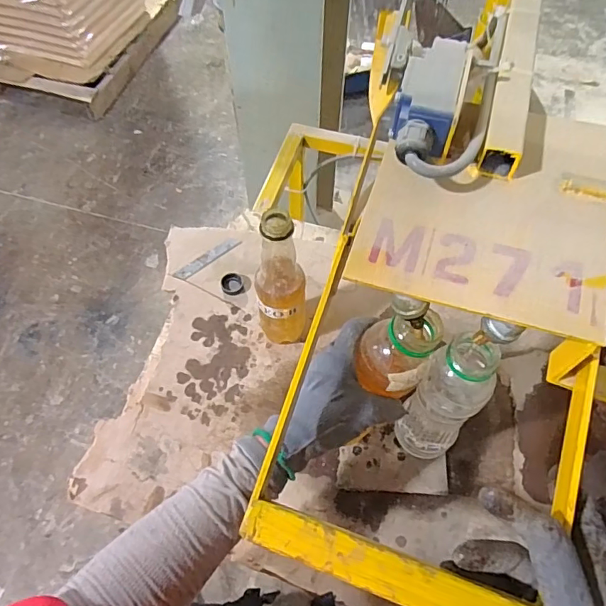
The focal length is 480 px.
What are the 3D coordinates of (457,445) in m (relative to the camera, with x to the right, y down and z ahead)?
(0.174, 0.162, 0.550)

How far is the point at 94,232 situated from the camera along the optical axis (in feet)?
5.493

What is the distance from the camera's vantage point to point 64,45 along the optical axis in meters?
2.164

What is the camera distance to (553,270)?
0.308 meters

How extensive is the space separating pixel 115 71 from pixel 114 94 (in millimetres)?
114

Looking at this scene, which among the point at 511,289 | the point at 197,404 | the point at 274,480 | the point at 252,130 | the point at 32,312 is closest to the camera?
the point at 511,289

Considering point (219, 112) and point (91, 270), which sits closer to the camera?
point (91, 270)

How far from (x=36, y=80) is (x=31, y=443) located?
1506mm

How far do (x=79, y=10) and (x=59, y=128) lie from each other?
46.3 centimetres

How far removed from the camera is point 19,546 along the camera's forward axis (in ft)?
3.865

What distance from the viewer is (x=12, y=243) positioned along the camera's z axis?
1.634 meters

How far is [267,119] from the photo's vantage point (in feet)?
3.555

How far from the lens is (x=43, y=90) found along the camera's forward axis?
6.468 feet

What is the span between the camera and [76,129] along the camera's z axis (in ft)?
6.232

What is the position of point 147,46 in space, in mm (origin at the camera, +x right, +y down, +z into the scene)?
(-695, -1150, 2166)

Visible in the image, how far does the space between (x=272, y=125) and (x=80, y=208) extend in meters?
0.966

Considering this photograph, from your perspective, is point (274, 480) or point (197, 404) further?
point (197, 404)

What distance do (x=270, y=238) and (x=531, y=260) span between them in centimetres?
22.1

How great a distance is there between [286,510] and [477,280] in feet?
0.607

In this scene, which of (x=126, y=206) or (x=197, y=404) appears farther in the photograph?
(x=126, y=206)

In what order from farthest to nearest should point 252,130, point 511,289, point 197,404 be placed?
point 252,130
point 197,404
point 511,289

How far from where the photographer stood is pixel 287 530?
0.959 feet

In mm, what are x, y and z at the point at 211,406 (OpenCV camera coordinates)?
(-107, 121, 566)
